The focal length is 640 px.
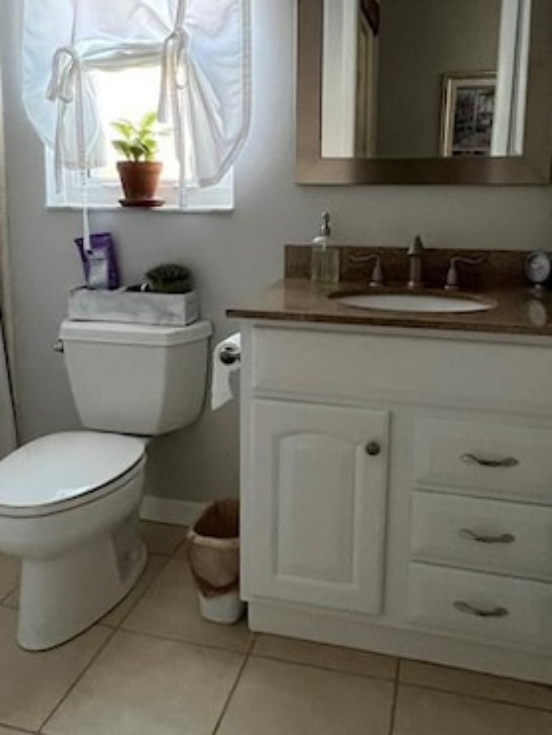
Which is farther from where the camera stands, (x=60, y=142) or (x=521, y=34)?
(x=60, y=142)

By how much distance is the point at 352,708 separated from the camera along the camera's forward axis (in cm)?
156

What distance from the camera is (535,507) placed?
148cm

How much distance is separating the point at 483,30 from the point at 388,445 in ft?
3.79

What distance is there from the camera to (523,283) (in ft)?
5.98

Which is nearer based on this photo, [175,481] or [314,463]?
[314,463]

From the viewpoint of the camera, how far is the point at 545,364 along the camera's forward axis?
139cm

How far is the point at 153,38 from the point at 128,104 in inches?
8.5

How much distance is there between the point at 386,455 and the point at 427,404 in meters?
0.16

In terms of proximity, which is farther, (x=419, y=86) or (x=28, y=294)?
(x=28, y=294)

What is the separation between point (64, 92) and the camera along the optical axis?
1.91 meters

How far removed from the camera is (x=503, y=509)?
4.92 ft

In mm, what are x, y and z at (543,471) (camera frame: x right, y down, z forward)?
(582, 214, 1456)

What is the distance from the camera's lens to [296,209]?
1.92m

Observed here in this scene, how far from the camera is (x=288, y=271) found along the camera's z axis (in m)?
1.98

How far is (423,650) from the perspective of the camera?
1.70m

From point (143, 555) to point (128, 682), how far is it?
0.49 m

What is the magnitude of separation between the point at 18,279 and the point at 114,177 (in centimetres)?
51

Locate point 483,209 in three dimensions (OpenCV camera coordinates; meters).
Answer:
(0.59, -0.46, 1.81)

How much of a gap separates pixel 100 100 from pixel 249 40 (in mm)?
518

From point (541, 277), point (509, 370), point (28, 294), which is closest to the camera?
point (509, 370)

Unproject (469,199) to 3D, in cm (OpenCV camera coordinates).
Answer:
(55, -49, 182)

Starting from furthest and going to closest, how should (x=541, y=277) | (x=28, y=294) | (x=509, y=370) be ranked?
1. (x=28, y=294)
2. (x=541, y=277)
3. (x=509, y=370)
